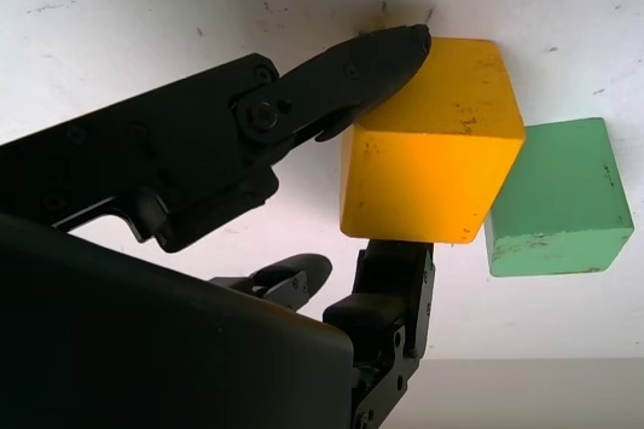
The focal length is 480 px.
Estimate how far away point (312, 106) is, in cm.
9.7
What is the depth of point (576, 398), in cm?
66.2
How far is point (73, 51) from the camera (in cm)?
17.2
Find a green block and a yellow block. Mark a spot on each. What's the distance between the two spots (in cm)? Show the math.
Green block: at (558, 220), depth ≈ 17.4 cm
Yellow block: at (429, 158), depth ≈ 12.2 cm
Gap in the image plane ≈ 6.3 cm
Depth gap = 17.4 − 12.2 = 5.2 cm
Total distance = √(gap in the image plane² + depth gap²) = √(6.3² + 5.2²) = 8.2 cm
